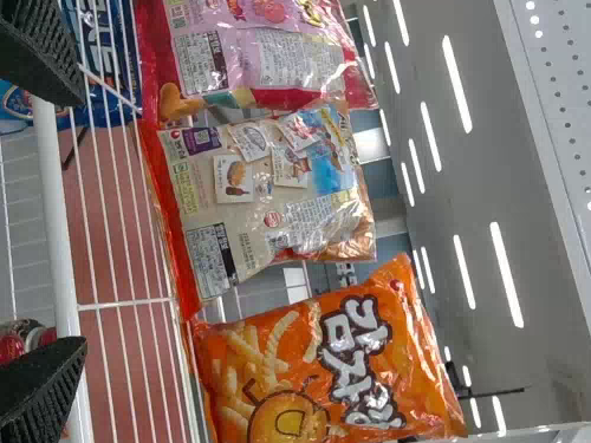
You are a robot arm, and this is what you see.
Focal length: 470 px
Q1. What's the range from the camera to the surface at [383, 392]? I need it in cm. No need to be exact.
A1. 41 cm

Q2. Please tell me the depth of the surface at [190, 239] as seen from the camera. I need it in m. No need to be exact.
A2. 0.38 m

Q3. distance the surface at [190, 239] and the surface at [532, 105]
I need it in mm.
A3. 343 mm

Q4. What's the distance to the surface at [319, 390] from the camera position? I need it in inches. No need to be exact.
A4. 16 in

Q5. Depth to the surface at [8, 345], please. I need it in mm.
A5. 336 mm

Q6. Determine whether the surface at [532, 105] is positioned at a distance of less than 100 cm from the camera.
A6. Yes

